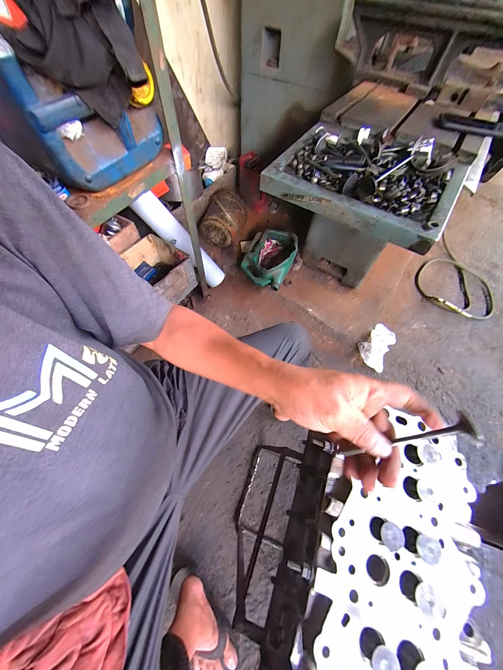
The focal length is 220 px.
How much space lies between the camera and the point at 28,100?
331mm

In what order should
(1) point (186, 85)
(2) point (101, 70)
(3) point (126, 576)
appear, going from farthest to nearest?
1. (1) point (186, 85)
2. (2) point (101, 70)
3. (3) point (126, 576)

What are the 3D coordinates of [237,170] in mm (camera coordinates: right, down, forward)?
(-80, -951, 1283)

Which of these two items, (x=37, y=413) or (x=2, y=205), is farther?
(x=37, y=413)

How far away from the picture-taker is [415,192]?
478 millimetres

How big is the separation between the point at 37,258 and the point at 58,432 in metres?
0.155

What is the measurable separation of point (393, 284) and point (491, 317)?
511mm

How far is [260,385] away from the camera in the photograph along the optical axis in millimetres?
227

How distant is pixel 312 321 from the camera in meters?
1.034

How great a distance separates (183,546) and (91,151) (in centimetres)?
103.0

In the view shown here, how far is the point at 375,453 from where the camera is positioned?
195mm

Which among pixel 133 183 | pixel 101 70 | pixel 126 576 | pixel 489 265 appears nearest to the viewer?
pixel 126 576

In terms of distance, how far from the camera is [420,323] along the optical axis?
109.2 centimetres

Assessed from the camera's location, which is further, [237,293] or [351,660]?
[237,293]

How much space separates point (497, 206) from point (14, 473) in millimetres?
2645

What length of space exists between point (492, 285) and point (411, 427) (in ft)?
4.896

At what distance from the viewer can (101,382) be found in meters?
0.241

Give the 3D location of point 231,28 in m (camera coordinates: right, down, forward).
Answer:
(-0.067, -1.029, 0.742)

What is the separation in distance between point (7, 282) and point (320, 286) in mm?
1108

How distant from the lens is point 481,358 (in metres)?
1.023

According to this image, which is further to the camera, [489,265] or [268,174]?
[489,265]

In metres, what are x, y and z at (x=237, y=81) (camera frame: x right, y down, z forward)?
(-0.065, -1.148, 1.003)

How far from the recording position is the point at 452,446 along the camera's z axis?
339mm
